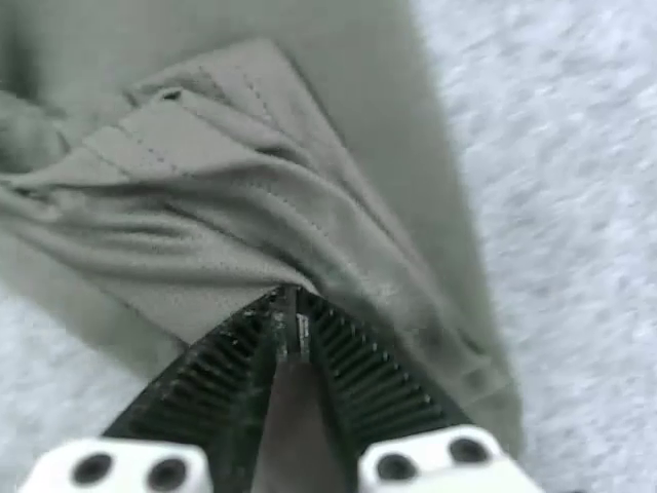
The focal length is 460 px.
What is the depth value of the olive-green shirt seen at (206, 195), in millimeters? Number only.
121
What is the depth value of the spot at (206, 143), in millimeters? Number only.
115
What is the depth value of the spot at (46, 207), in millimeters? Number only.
118
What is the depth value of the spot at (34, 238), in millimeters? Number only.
121
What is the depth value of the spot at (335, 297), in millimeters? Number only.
135
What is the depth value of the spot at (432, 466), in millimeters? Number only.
74
